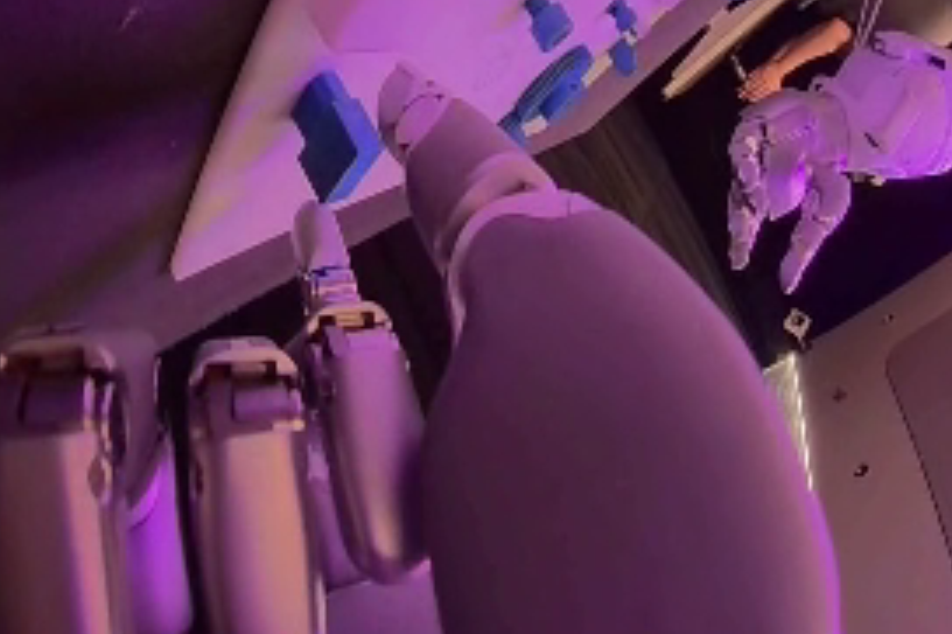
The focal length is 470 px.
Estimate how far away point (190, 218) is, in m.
0.146
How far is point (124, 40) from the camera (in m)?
0.078
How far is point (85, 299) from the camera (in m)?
0.137
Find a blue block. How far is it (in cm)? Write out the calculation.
Position in the image: (337, 127)
Opposite edges: (301, 161), (362, 108)
Apparent size = √((362 - 301)² + (161 - 108)²) = 81 px
Actual size ≈ 2.2 cm
Depth = focal length · actual size / apparent size = 470 · 2.2 / 81 = 12.8 cm
